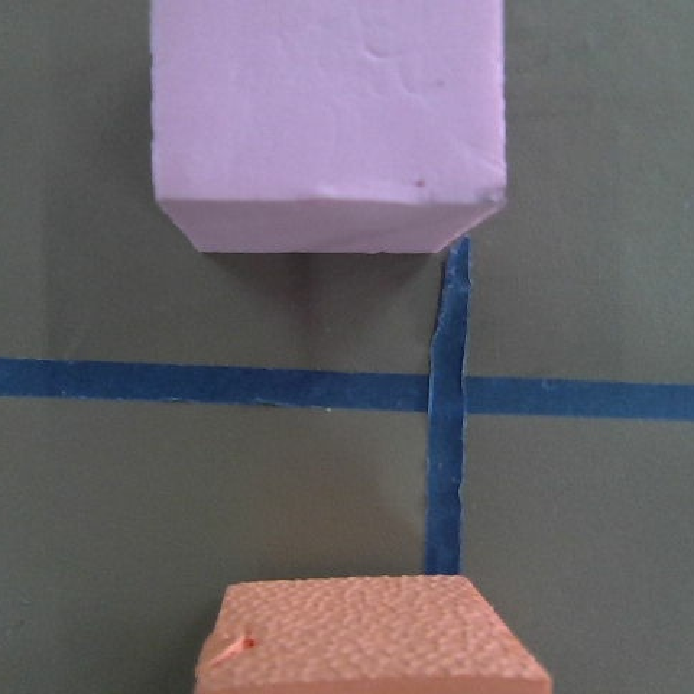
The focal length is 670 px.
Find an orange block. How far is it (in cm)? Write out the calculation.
Location: (373, 636)
Edges: (210, 634), (513, 634)
Size in the image = 513 − 210 = 303 px
Actual size ≈ 5.9 cm
Depth = focal length × actual size ÷ size in the image = 670 × 5.9 ÷ 303 = 13.0 cm
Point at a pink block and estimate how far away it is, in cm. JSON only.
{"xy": [333, 117], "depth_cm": 11.8}
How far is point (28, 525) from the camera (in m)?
0.174
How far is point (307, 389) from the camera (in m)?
0.177
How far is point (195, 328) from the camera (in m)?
0.176
